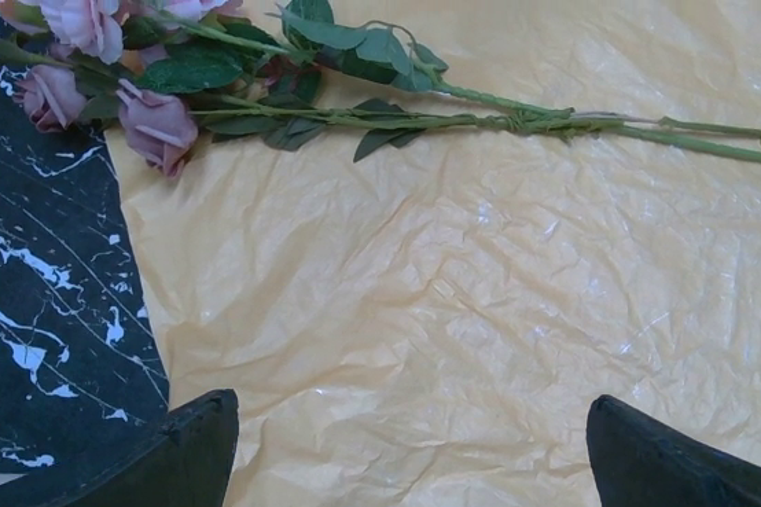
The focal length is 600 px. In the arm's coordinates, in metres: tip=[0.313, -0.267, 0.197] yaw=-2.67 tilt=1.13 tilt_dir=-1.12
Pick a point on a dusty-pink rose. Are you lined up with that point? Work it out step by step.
Dusty-pink rose: pixel (161, 131)
Spot straight below the gripper: (402, 449)
Offset right in the image ≈ -0.129 m
Offset up in the image ≈ 0.162 m
Image right, in the arm's axes = (cos(yaw), sin(yaw)) = (cos(-2.67), sin(-2.67)) = (-0.891, -0.454)
Image up, in the arm's axes = (-sin(yaw), cos(yaw)) = (0.454, -0.891)
Move = offset right × image right + offset up × image up = -0.129 × (-0.891, -0.454) + 0.162 × (0.454, -0.891) = (0.188, -0.086) m
New position = tip + move = (0.313, -0.267) + (0.188, -0.086) = (0.501, -0.353) m
Distance to move = √(0.188² + (-0.086)²) = 0.207 m
Lined up (within 0.02 m)? 0.207 ≥ 0.02, so no
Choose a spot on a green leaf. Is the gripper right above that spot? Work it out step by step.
Green leaf: pixel (383, 51)
Spot straight below the gripper: (402, 449)
Offset right in the image ≈ -0.012 m
Offset up in the image ≈ 0.212 m
Image right, in the arm's axes = (cos(yaw), sin(yaw)) = (cos(-2.67), sin(-2.67)) = (-0.891, -0.454)
Image up, in the arm's axes = (-sin(yaw), cos(yaw)) = (0.454, -0.891)
Move = offset right × image right + offset up × image up = -0.012 × (-0.891, -0.454) + 0.212 × (0.454, -0.891) = (0.107, -0.183) m
New position = tip + move = (0.313, -0.267) + (0.107, -0.183) = (0.420, -0.450) m
Distance to move = √(0.107² + (-0.183)²) = 0.212 m
Lined up (within 0.02 m)? 0.212 ≥ 0.02, so no
